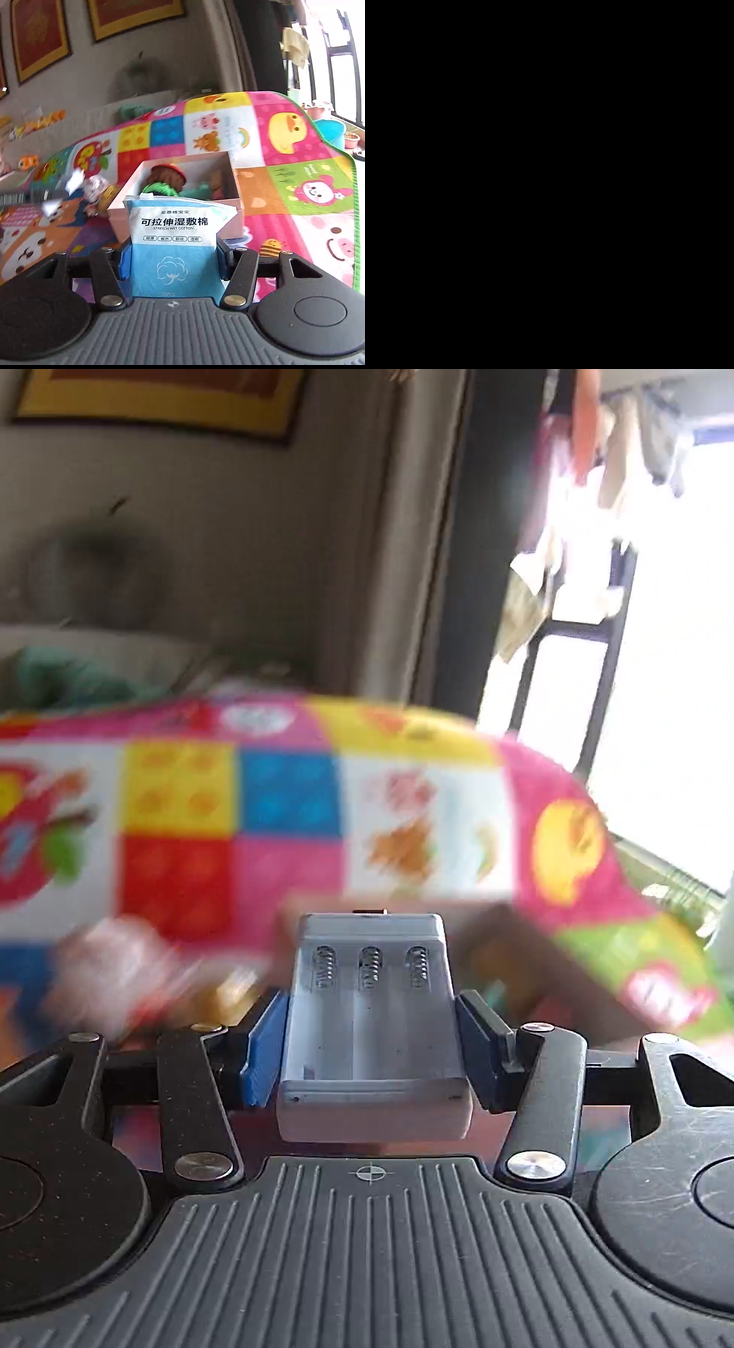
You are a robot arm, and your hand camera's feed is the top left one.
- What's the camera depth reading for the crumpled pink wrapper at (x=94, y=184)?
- 44.2 centimeters.
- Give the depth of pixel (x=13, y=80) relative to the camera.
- 134.8 centimeters.
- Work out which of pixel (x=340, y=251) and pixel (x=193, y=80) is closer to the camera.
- Pixel (x=340, y=251).
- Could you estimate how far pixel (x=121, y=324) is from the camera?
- 4.5 centimeters.
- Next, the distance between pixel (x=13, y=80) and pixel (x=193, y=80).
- 173.6 centimeters.
